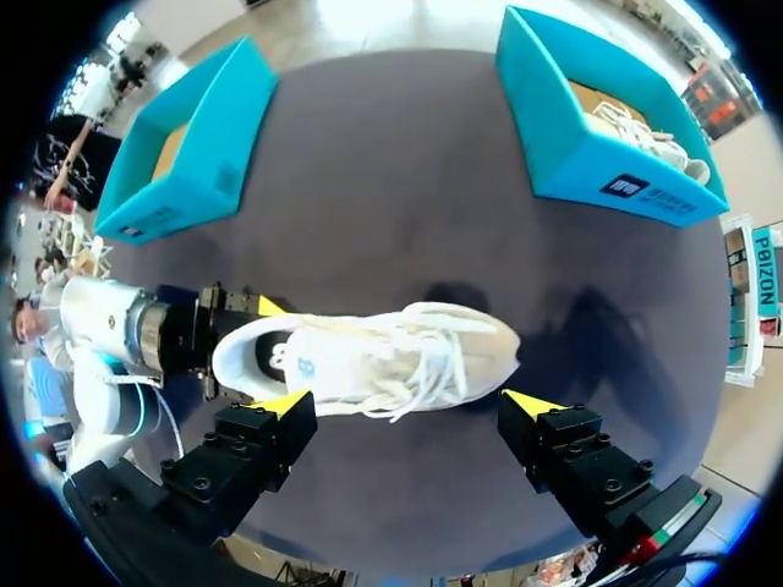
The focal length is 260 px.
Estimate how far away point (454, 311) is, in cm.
25.3
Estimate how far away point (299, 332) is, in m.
0.183
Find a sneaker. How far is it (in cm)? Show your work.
Pixel: (368, 360)
Edge pixels: (363, 316), (371, 418)
Size in pixels = √((371 - 363)² + (418 - 316)²) = 102 px
True size ≈ 7.9 cm
Distance from the camera = focal length × true size / size in pixels = 260 × 7.9 / 102 = 20.1 cm
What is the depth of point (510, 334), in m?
0.220
